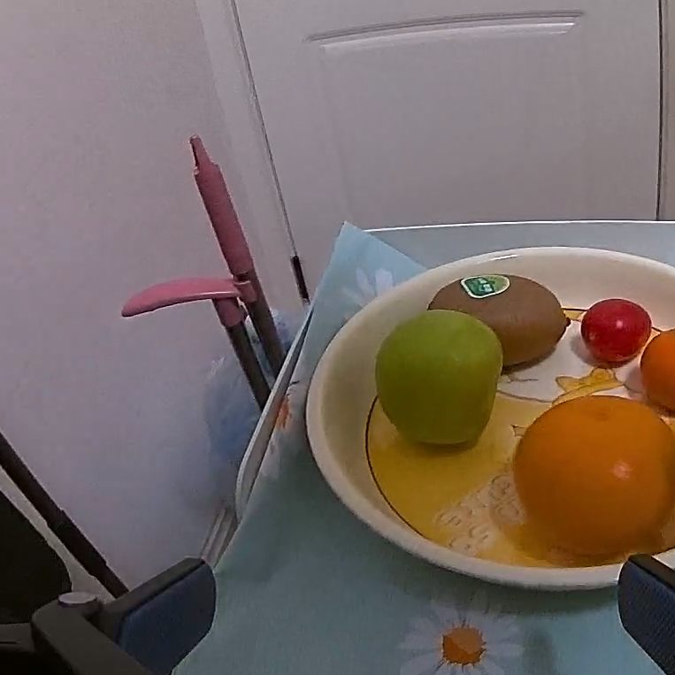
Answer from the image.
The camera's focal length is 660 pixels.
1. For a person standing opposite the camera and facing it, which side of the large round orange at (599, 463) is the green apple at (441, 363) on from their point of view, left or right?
right
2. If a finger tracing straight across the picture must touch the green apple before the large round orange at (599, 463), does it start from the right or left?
left
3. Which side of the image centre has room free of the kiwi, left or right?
left
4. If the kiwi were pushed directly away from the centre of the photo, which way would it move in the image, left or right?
right
